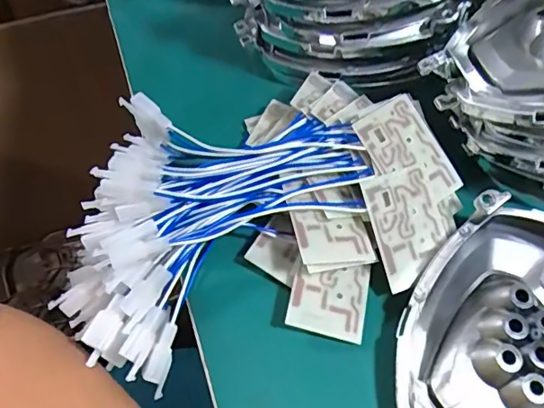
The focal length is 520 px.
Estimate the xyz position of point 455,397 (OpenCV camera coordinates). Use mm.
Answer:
(83, 88, 234)

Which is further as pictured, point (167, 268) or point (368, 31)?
point (368, 31)

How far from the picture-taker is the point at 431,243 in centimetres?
27.5

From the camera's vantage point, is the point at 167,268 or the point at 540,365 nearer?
the point at 540,365

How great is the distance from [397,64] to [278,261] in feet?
0.519

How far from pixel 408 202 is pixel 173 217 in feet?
0.414

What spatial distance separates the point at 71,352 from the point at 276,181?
14.1 cm

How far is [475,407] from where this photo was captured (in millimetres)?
232

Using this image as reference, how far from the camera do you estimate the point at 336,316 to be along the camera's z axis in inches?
10.36

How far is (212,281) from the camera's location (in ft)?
0.921

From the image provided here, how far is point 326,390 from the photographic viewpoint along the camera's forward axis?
0.250m

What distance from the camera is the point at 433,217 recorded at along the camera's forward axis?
0.906 feet

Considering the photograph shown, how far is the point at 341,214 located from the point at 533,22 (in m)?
0.139

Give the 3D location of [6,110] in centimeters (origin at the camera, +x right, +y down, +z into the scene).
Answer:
(-52.4, -18.5, 101.7)

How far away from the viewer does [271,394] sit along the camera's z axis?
250 millimetres

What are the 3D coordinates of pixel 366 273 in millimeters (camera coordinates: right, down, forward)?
(51, 37, 277)

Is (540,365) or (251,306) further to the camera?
(251,306)

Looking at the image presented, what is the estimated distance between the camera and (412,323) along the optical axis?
9.90 inches

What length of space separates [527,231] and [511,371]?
0.270 ft

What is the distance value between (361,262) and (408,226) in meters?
0.032

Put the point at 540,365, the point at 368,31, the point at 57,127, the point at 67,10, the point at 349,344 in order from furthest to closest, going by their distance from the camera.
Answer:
1. the point at 57,127
2. the point at 67,10
3. the point at 368,31
4. the point at 349,344
5. the point at 540,365

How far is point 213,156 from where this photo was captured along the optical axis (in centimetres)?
29.1

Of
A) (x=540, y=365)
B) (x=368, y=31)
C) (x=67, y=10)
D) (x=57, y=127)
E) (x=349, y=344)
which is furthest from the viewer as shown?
(x=57, y=127)
